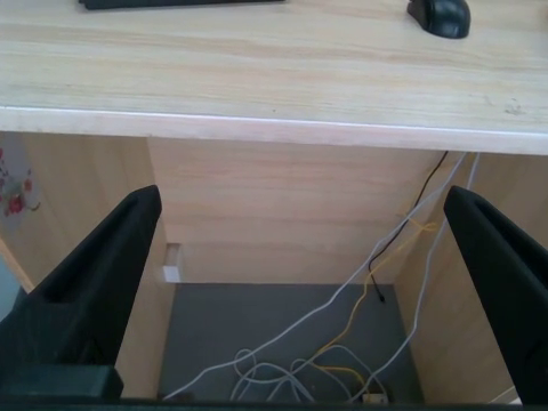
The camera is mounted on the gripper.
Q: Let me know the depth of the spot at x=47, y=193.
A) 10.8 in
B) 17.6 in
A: B)
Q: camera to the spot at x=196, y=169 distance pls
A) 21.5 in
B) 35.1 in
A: B)
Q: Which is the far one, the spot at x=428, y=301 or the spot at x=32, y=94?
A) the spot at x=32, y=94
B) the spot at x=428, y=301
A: B)
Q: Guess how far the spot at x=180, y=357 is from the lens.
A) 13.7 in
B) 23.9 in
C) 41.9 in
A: C)
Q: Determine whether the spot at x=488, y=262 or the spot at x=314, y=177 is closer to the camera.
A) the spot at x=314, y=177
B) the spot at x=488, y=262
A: B)
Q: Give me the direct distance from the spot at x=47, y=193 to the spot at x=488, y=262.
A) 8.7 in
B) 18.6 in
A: B)
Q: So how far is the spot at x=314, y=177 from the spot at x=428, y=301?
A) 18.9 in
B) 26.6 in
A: A)
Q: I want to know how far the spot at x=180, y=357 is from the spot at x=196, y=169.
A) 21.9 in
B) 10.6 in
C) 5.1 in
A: A)
